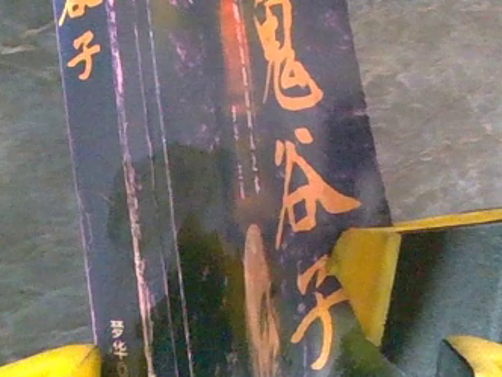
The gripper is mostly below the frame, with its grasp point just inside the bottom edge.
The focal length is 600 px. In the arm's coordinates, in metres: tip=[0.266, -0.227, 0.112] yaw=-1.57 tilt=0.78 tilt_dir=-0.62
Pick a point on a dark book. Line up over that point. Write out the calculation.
Dark book: pixel (278, 170)
Going straight down, the gripper lands at: (234, 352)
Gap right in the image ≈ 0.039 m
Gap up in the image ≈ 0.042 m
Image right, in the arm's axes = (cos(yaw), sin(yaw)) = (cos(-1.57), sin(-1.57)) = (0.001, -1.000)
Image up, in the arm's axes = (-sin(yaw), cos(yaw)) = (1.000, 0.001)
Move = gap right × image right + gap up × image up = 0.039 × (0.001, -1.000) + 0.042 × (1.000, 0.001) = (0.042, -0.039) m
New position = tip + move = (0.266, -0.227) + (0.042, -0.039) = (0.308, -0.266) m
Length of the move = √(0.042² + (-0.039)²) = 0.057 m
Already lined up (within 0.02 m)? 0.057 ≥ 0.02, so no
